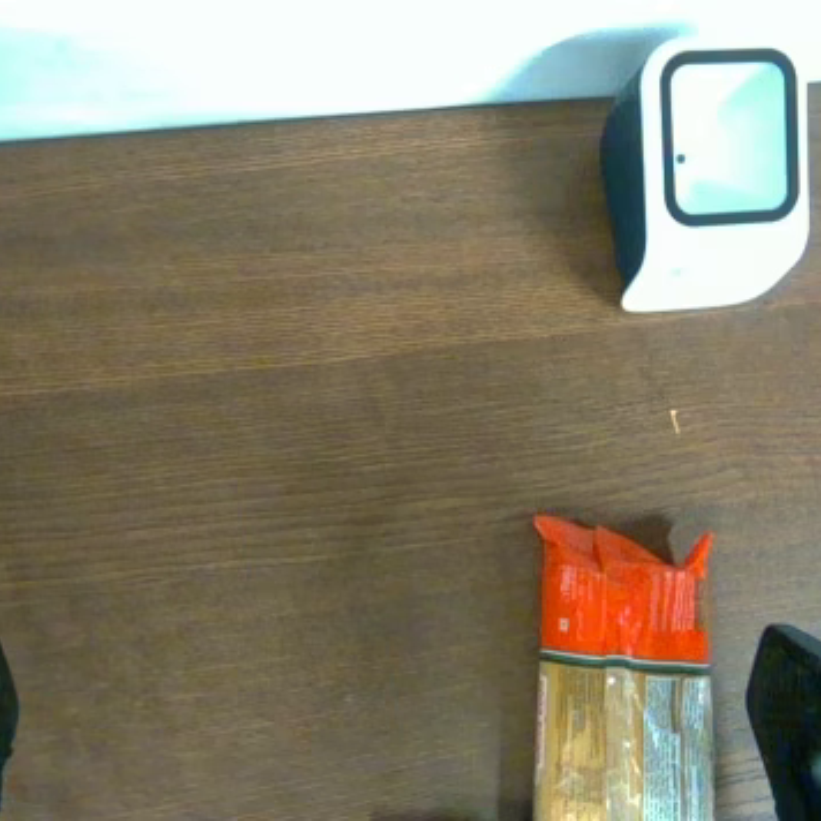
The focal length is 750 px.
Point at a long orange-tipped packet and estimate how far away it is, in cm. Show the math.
Location: (623, 762)
Edge pixels: (540, 667), (706, 667)
Apparent size = 706 - 540 = 166 px
True size: about 8.0 cm
Distance from the camera = focal length * true size / apparent size = 750 * 8.0 / 166 = 36.1 cm
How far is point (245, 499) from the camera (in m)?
0.391
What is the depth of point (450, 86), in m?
0.439
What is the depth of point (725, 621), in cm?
40.0
